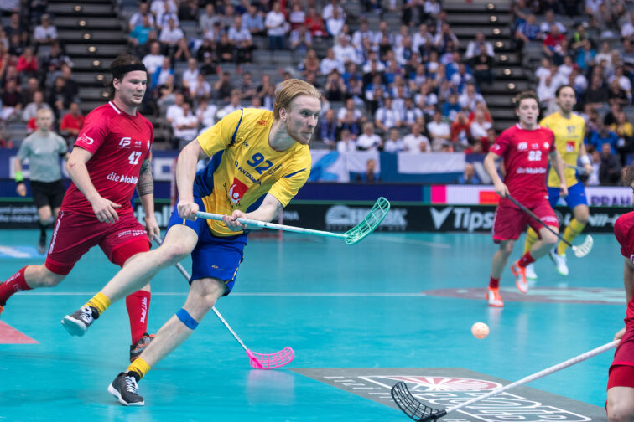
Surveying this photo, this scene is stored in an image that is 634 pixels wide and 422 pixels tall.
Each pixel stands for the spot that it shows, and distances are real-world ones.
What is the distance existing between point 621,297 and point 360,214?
1809cm

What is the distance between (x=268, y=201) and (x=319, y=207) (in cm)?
2961

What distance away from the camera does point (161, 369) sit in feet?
49.0

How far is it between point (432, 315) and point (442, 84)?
27790 mm

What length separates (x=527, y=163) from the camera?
23190 millimetres

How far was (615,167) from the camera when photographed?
45298mm

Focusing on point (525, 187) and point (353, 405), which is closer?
point (353, 405)

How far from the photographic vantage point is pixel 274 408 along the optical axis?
1250cm

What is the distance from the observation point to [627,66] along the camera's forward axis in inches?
2008

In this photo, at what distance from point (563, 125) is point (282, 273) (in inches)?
155

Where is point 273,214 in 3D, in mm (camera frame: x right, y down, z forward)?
(-234, 20, 12280)

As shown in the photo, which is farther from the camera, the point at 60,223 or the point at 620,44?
the point at 620,44

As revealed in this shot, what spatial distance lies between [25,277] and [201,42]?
33.4 m

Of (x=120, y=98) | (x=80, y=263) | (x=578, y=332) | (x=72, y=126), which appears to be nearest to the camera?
(x=120, y=98)

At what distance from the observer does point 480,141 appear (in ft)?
147

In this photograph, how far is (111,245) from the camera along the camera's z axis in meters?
14.8

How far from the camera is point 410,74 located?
4972cm

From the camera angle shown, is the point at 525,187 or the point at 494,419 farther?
the point at 525,187

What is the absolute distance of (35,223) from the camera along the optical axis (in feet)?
136

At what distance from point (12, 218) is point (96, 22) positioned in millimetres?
11454

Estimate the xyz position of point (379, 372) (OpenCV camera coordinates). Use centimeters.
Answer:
(41, 107, 1494)

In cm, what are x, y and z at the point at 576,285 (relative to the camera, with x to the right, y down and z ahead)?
(307, 88, 2678)

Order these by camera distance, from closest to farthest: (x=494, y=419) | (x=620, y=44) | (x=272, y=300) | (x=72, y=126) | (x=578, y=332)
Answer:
(x=494, y=419) → (x=578, y=332) → (x=272, y=300) → (x=72, y=126) → (x=620, y=44)
